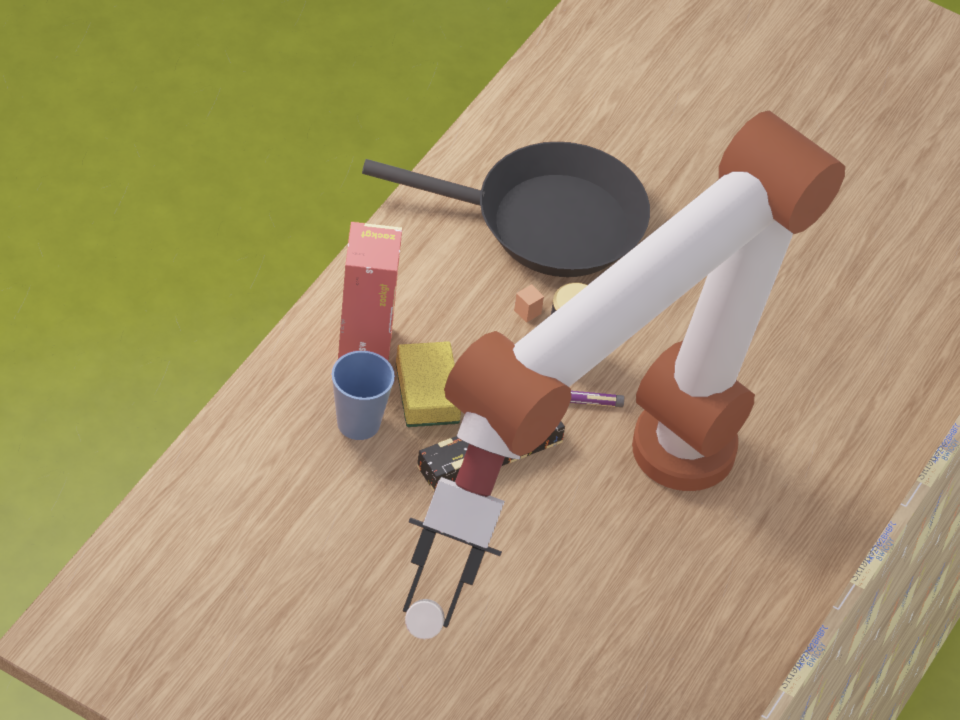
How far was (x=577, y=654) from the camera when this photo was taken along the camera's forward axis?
12.703ft

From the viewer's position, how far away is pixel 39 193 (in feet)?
17.695

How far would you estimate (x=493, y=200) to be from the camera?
432.2 cm

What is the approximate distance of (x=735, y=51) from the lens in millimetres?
4577

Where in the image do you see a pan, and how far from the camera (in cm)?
(550, 205), 434.4 cm

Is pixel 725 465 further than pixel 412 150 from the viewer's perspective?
No

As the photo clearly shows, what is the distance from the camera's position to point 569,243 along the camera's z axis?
430.2 centimetres

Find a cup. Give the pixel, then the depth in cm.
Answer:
(361, 392), 407.0 cm

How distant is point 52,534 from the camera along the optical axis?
4937 millimetres

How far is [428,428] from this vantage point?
407.9 cm

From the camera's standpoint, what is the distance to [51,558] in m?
4.907

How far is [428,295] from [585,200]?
29.1cm

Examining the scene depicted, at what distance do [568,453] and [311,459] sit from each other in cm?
34.1

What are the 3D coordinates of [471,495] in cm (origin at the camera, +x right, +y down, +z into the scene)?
(-1.0, 16.4, 372.6)

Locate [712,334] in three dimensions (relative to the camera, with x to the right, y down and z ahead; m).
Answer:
(0.294, -0.032, 3.883)

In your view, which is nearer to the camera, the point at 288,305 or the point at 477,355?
the point at 477,355

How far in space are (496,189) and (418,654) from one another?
782mm

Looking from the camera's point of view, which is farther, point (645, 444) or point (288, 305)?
point (288, 305)

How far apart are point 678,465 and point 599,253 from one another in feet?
1.316
